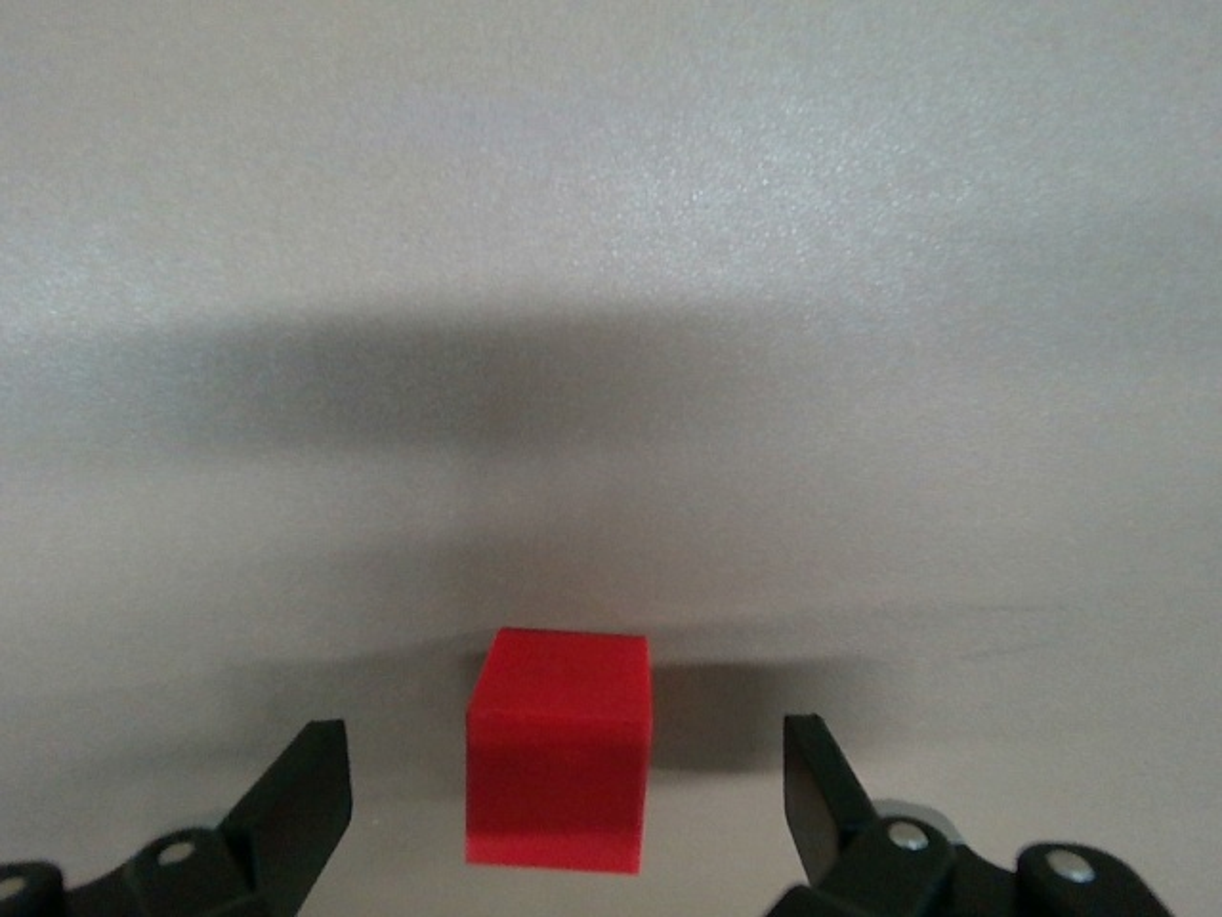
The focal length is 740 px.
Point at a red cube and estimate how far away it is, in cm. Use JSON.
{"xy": [556, 747], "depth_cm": 13.4}
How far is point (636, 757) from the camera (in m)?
0.134
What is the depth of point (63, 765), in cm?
17.3
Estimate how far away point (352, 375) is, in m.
0.151
